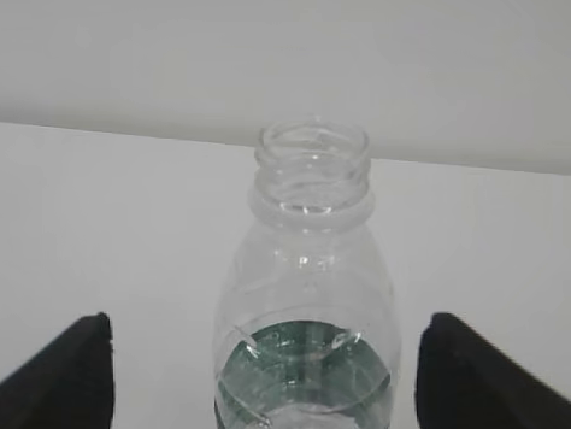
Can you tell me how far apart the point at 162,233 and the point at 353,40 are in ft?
0.69

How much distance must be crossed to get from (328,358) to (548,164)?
1.292 feet

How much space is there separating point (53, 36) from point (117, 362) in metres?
0.32

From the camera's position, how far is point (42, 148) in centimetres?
51.5

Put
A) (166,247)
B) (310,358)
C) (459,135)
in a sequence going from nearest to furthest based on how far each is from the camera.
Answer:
1. (310,358)
2. (166,247)
3. (459,135)

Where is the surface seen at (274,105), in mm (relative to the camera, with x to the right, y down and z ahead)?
(-10, -94, 511)

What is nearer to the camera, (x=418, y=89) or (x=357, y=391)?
(x=357, y=391)

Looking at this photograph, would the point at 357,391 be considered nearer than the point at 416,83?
Yes

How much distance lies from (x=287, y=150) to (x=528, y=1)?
0.34 metres

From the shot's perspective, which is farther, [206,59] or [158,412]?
[206,59]

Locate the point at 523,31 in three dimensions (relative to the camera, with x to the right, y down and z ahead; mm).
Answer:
(172, -133, 438)

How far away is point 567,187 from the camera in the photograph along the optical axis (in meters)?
0.46

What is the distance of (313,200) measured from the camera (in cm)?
15.3

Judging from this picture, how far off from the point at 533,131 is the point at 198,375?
1.099 feet

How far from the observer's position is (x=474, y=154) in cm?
50.5

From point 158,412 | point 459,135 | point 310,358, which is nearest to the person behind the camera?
point 310,358

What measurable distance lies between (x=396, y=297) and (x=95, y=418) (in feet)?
0.90

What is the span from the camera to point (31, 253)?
0.40 metres

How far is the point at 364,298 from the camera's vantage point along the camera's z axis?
0.36 metres

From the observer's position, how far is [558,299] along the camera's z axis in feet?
1.18

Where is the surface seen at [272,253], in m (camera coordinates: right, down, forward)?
(-0.009, 0.026, 0.395)

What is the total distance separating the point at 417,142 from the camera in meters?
0.51

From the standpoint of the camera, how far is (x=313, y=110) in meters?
0.51
